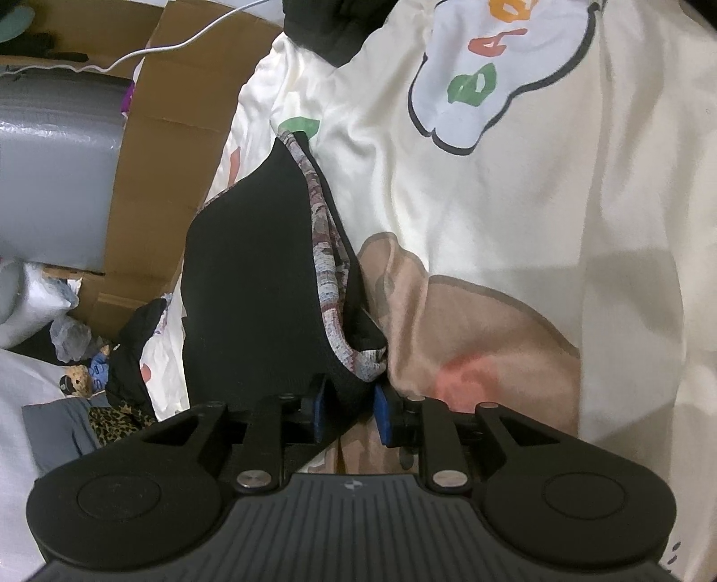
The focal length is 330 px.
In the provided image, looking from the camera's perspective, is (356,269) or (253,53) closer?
(356,269)

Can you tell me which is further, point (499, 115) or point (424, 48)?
point (424, 48)

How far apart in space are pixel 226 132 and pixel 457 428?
651 millimetres

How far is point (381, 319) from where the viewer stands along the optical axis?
160 millimetres

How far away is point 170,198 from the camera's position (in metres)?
0.638

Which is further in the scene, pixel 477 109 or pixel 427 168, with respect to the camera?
pixel 427 168

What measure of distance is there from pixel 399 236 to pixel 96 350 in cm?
116.8

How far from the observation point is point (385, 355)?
0.492ft

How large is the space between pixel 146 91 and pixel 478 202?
598mm

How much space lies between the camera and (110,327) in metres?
0.896

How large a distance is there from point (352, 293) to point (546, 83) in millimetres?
134

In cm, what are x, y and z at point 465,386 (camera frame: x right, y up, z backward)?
(4.6, -3.4, -13.0)

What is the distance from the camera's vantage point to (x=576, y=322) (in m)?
0.097

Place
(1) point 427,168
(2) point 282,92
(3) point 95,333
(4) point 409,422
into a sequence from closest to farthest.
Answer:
(4) point 409,422 < (1) point 427,168 < (2) point 282,92 < (3) point 95,333

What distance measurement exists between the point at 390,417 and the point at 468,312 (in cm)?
5.9

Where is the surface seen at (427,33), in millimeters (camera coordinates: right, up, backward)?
(48, 181, -164)

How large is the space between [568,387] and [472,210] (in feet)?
0.269

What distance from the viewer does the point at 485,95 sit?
13.1 centimetres

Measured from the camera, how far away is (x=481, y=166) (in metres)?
0.129

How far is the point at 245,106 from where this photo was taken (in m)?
0.421

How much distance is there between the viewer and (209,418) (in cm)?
7.8

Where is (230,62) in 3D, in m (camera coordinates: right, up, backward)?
(-0.211, 0.410, -0.425)

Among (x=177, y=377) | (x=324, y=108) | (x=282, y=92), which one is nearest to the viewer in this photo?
(x=324, y=108)
